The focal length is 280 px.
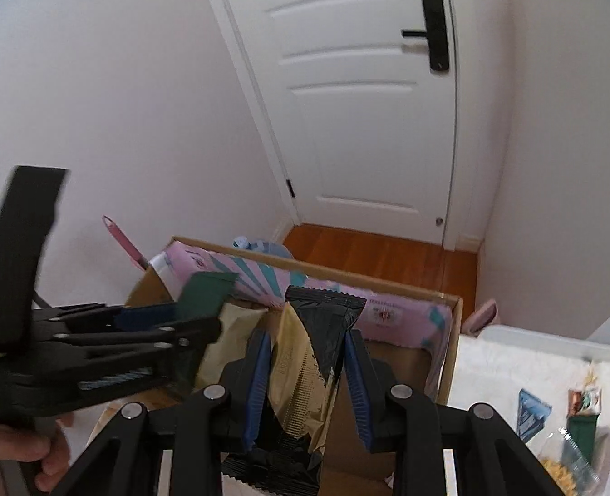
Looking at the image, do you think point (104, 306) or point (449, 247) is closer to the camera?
point (104, 306)

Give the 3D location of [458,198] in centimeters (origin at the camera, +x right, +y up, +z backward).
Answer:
(62.0, 21.1, -99.8)

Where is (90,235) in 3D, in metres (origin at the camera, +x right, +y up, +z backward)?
(-0.588, 0.047, -0.600)

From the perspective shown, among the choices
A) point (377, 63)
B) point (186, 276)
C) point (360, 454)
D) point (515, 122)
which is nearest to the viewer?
point (360, 454)

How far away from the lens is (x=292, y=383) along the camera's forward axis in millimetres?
99

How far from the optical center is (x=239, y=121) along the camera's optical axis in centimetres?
104.5

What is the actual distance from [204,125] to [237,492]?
3.358 feet

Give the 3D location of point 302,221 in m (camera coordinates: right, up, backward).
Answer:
(-0.014, 0.147, -1.538)

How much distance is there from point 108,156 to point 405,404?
2.773 ft

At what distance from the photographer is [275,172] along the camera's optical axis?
1316 mm

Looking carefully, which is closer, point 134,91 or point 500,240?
point 134,91

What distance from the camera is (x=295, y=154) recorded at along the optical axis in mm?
1200

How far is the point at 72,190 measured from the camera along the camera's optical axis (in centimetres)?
52.9

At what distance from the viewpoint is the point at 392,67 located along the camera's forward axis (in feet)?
2.438

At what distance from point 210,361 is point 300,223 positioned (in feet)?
4.378

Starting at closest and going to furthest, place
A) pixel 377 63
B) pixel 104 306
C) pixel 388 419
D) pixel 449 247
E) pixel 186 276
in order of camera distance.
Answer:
pixel 388 419
pixel 104 306
pixel 186 276
pixel 377 63
pixel 449 247

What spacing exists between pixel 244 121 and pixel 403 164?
26.17 inches

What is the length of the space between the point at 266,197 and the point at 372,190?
0.495m

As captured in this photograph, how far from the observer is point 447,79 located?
68.5 cm

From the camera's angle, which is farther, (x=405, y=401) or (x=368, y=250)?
(x=368, y=250)

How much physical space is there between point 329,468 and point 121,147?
0.858 m

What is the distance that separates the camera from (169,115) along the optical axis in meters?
0.752

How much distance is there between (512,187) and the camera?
67.5cm
